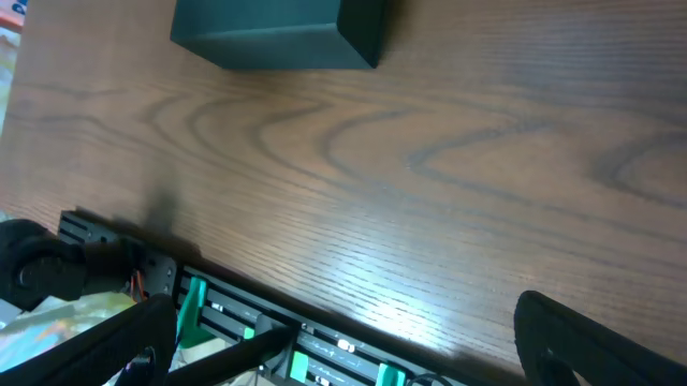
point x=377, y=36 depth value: 326 millimetres.
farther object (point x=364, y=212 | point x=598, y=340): Point x=364, y=212.
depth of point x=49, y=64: 655 millimetres.
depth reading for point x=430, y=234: 296 millimetres.
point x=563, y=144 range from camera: 256 millimetres.
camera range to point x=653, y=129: 233 millimetres.
